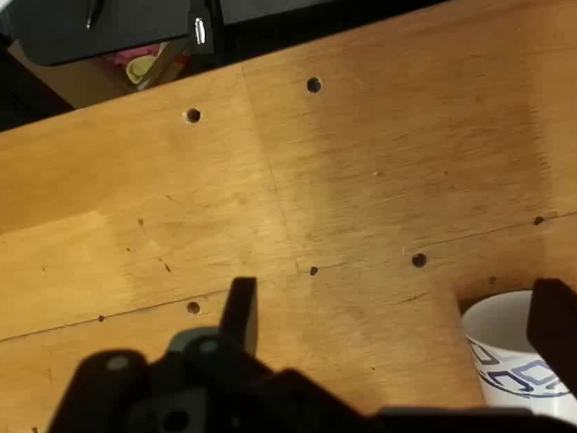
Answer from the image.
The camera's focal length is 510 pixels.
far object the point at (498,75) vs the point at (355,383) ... The point at (355,383)
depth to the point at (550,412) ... 0.28 m
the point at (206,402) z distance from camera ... 0.11 m
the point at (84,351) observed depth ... 0.38 m
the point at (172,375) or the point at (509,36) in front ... The point at (172,375)
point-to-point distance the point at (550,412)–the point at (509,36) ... 0.22 m
